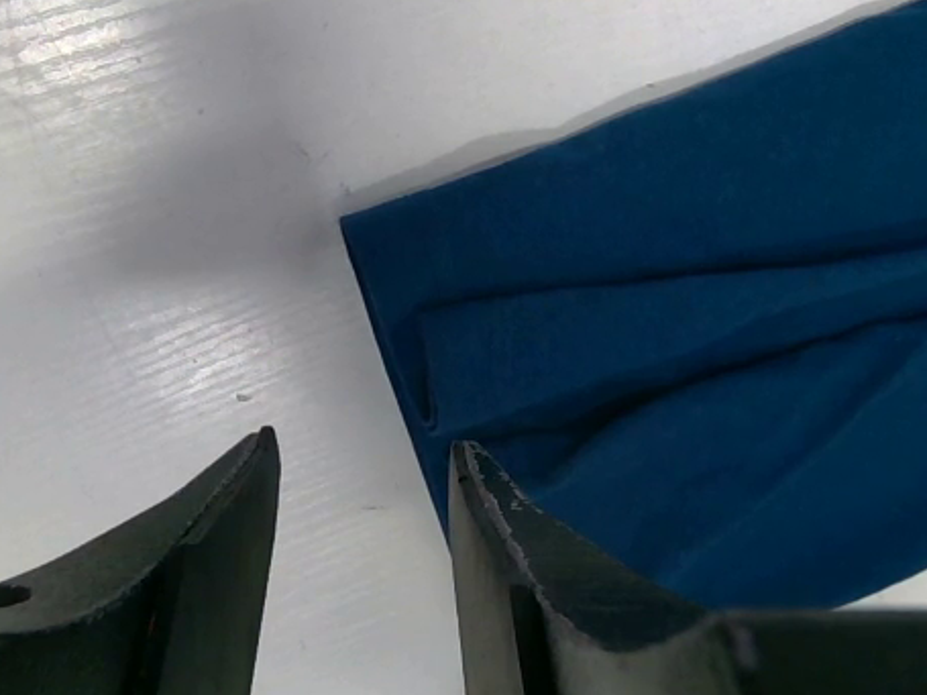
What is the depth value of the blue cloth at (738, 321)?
0.249 meters

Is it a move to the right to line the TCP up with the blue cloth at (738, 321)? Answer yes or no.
Yes

